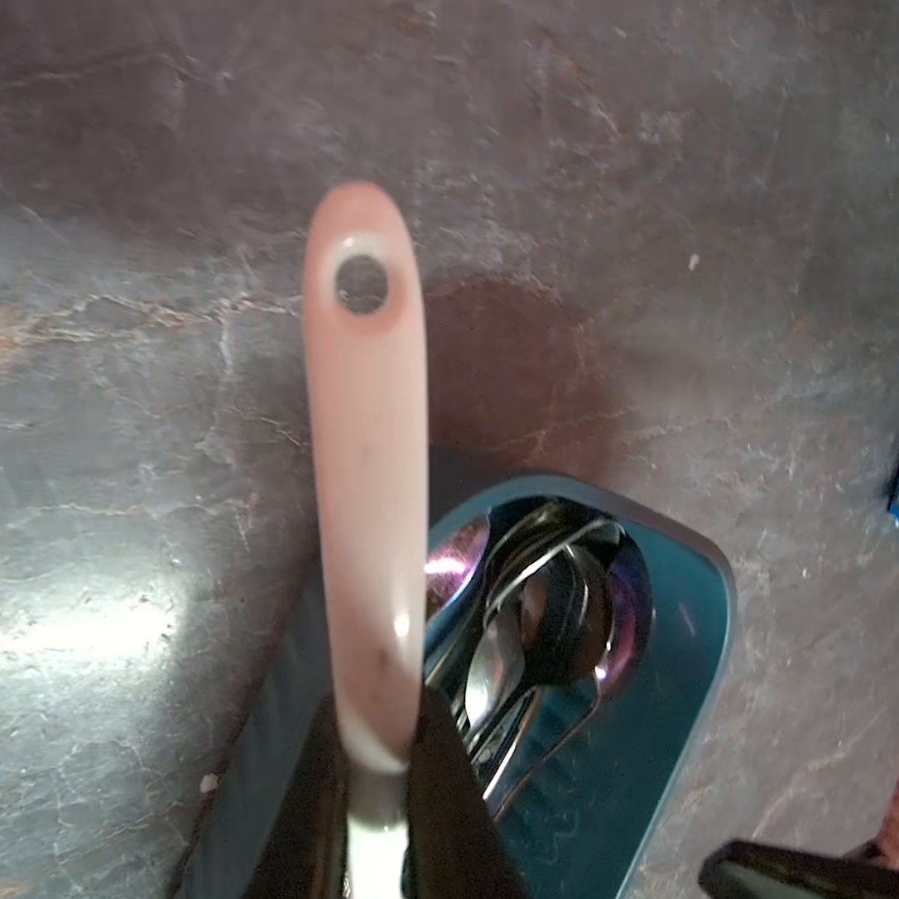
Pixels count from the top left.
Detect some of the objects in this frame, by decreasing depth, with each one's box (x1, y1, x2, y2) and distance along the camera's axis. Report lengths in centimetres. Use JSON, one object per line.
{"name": "metal spoon", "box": [463, 607, 525, 734], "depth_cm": 22.6}
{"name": "metal spoon", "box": [425, 512, 490, 624], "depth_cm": 20.1}

